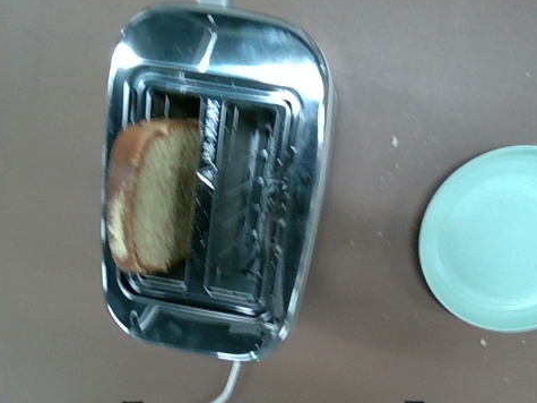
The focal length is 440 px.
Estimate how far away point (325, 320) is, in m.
0.519
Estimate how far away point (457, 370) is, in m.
0.521
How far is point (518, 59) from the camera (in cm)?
43.1
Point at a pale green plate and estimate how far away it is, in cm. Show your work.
Location: (519, 229)
Opposite edges: (519, 146), (519, 331)
Apparent span = 331 − 146 = 185 px
Physical span ≈ 19.9 cm
Depth = focal length × physical span ÷ apparent span = 440 × 19.9 ÷ 185 = 47.3 cm
